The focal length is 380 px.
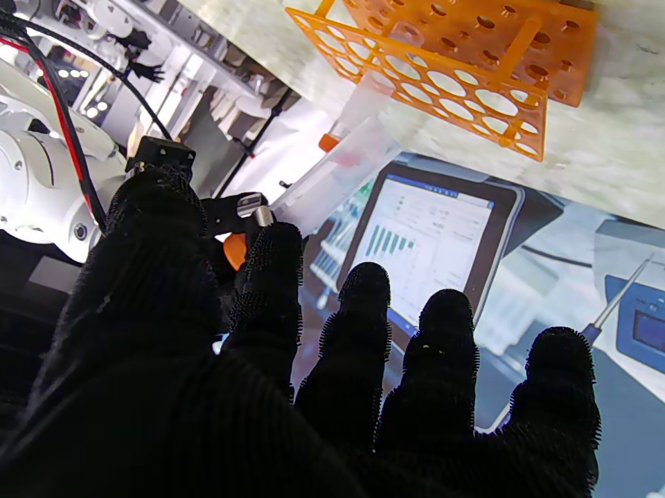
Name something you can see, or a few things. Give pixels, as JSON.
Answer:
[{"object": "held tube", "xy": [343, 166]}]

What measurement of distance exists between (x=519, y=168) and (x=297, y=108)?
3.445 ft

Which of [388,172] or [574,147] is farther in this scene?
[388,172]

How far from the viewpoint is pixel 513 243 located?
68.7 centimetres

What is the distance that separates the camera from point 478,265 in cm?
71.6

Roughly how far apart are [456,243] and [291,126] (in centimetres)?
82.6

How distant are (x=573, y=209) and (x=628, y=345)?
23.2 cm

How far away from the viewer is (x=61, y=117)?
253 mm

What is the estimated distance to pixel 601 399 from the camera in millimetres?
506

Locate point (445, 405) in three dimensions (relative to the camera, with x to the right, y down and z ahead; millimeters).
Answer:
(31, 43, 103)

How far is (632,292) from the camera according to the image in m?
0.534

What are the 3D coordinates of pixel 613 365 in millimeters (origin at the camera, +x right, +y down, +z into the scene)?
(379, 158, 515)

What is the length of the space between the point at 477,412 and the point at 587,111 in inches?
19.00

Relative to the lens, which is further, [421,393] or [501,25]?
[501,25]

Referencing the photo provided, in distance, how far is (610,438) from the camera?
1.576 feet

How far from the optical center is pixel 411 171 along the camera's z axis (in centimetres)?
93.0

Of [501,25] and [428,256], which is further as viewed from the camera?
[428,256]

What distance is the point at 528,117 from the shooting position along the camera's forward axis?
0.228 meters
